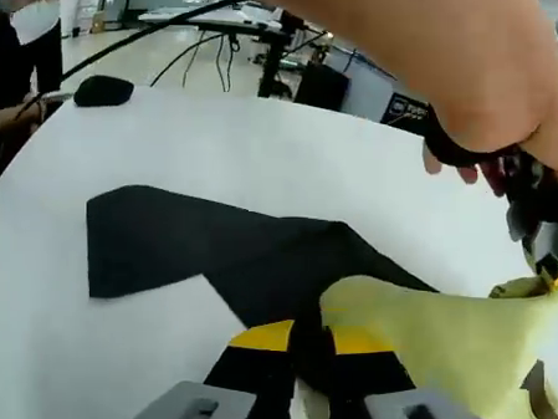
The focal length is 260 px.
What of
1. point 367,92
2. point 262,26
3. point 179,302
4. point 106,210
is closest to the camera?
point 179,302

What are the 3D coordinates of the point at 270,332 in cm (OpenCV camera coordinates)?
(-0.4, 4.9, 9.6)

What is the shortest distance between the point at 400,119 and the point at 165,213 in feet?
6.810

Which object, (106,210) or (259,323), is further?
(106,210)

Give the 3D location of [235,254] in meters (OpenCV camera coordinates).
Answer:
(-0.030, 0.030, 0.174)

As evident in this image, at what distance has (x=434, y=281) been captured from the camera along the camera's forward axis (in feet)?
0.660

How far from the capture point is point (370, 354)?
0.252ft

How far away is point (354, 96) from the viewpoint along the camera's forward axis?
6.685 ft

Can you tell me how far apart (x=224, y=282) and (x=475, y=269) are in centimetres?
26.4

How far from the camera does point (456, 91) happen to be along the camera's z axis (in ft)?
0.185

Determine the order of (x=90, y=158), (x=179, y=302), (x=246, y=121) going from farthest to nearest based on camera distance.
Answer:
(x=246, y=121) > (x=90, y=158) > (x=179, y=302)

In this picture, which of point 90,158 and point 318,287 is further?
point 90,158

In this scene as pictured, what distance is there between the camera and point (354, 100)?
6.699 feet

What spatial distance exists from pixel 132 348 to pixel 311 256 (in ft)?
0.445

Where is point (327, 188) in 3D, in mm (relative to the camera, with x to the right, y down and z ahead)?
(50, -22, 266)

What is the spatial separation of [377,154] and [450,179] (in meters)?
0.166

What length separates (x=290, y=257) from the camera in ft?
0.599

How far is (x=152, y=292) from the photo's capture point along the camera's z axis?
13.8 cm

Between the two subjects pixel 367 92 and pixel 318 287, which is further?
pixel 367 92

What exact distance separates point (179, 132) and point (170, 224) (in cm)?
14.4

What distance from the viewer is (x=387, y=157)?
1.247ft

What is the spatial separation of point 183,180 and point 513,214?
25.6 cm

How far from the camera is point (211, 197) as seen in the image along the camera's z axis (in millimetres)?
212
